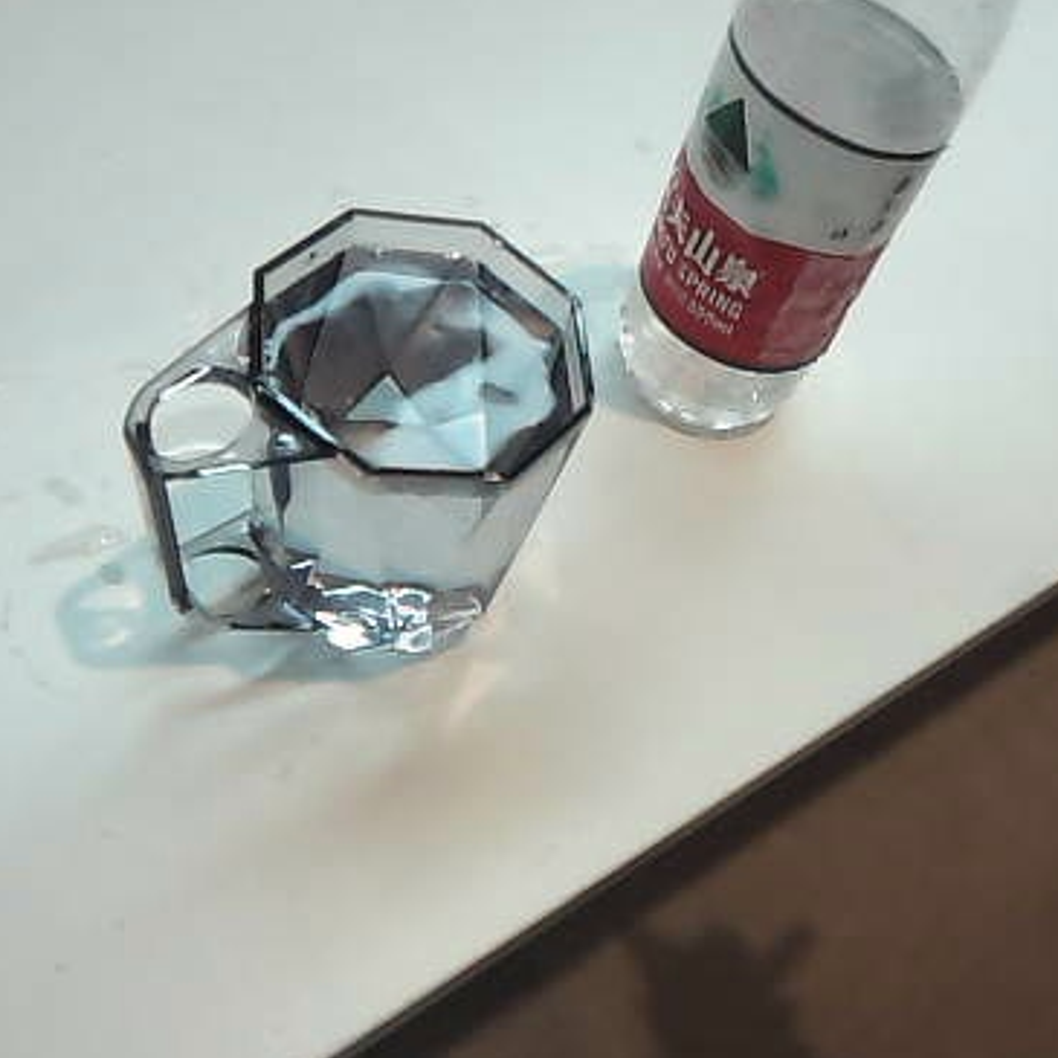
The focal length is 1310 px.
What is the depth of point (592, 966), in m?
0.98
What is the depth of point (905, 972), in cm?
104.6
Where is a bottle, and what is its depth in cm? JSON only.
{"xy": [868, 18], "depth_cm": 32.2}
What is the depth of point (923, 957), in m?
1.06
